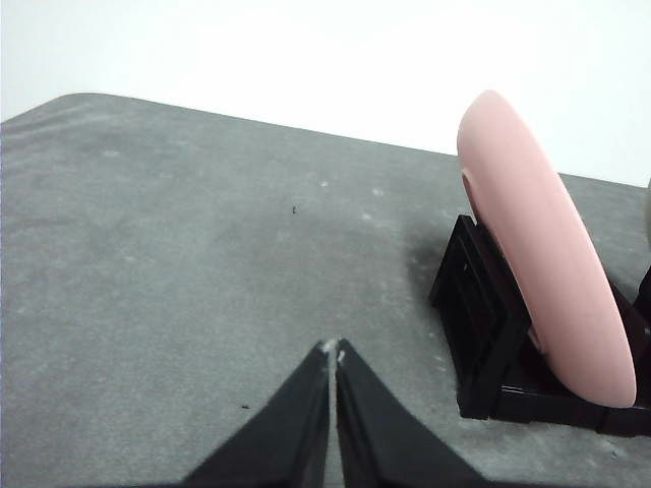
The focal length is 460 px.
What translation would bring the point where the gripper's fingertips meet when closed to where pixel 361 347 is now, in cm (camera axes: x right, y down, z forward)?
(1.8, 4.0, 19.1)

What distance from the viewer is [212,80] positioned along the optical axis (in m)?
0.674

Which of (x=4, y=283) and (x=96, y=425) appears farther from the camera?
(x=4, y=283)

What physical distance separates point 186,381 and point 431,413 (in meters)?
0.144

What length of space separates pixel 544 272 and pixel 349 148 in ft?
1.631

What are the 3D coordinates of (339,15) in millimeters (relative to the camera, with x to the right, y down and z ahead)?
(8, -310, 627)

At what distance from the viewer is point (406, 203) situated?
0.536 m

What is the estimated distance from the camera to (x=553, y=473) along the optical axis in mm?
254

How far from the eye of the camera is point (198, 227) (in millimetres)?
411

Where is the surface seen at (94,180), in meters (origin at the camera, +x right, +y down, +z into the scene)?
(-0.234, -0.063, 0.454)

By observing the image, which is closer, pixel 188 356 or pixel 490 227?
pixel 490 227

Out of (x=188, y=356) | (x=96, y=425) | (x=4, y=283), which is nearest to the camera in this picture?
(x=96, y=425)

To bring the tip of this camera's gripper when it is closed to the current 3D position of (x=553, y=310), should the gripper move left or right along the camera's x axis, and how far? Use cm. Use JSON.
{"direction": "right", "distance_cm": 9.8}

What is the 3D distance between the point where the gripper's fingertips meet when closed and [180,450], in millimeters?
147

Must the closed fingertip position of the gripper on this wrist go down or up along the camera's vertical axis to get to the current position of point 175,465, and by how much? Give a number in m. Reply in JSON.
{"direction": "down", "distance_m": 0.075}

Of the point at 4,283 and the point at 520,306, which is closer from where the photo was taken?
the point at 520,306

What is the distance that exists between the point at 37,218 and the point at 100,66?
380 millimetres

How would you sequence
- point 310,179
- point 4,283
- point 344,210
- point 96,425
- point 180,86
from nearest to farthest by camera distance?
point 96,425 → point 4,283 → point 344,210 → point 310,179 → point 180,86

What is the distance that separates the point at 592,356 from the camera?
0.686ft

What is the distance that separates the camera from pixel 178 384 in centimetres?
26.1

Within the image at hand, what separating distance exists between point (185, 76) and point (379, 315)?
19.91 inches

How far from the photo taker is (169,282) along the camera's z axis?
338 mm

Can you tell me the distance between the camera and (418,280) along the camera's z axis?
39.9 cm

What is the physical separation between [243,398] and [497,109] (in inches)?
8.16

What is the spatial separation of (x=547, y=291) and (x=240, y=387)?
0.565ft

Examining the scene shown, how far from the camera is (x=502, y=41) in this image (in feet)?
2.101

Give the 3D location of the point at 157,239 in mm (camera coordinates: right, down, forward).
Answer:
(-146, -4, 383)
